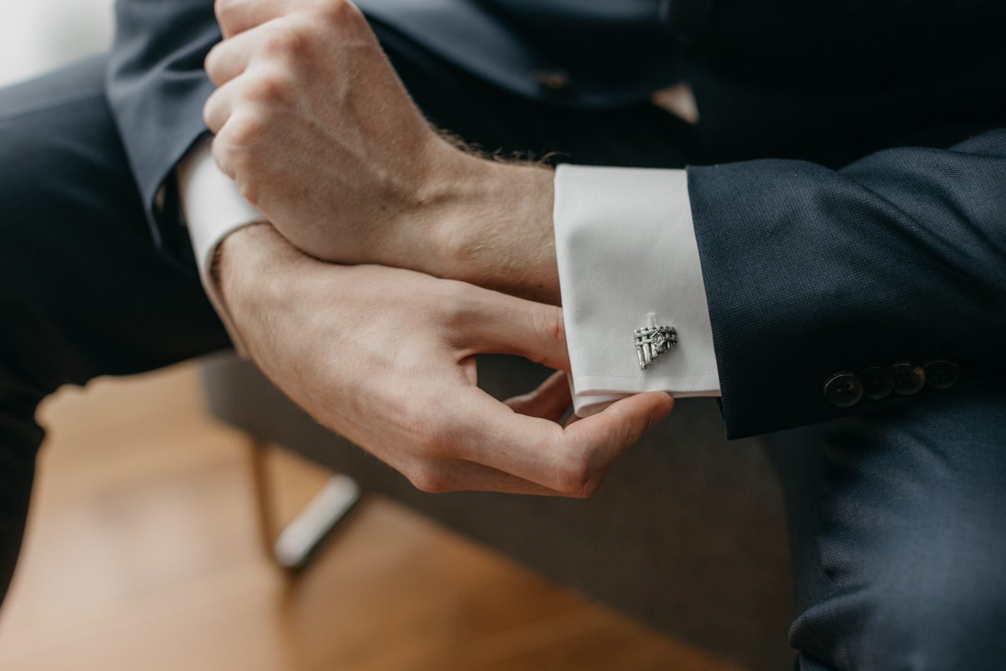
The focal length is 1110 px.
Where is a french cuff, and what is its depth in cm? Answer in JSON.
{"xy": [630, 283], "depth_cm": 49.5}
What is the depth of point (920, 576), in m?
0.417
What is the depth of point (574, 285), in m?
0.491
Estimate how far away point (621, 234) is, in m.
0.498
